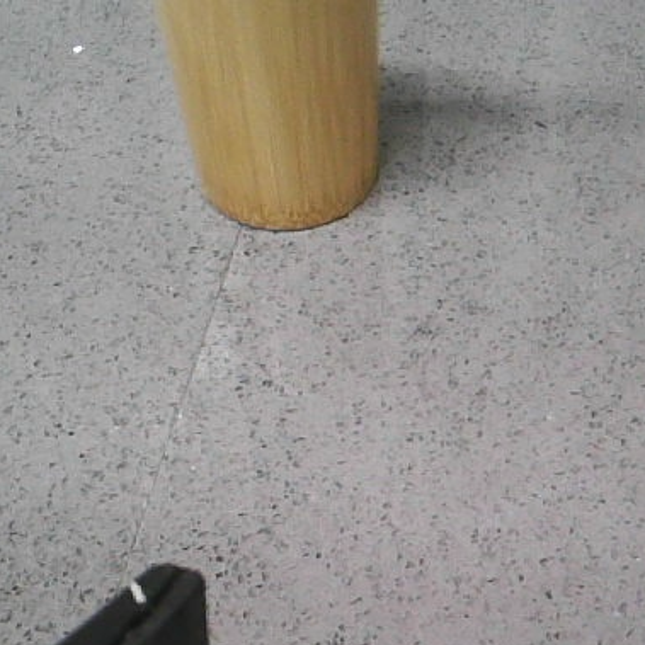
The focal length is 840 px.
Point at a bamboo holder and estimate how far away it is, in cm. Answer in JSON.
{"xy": [276, 75], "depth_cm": 29.2}
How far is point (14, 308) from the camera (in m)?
0.330
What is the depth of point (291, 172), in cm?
32.8
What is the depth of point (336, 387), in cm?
31.3
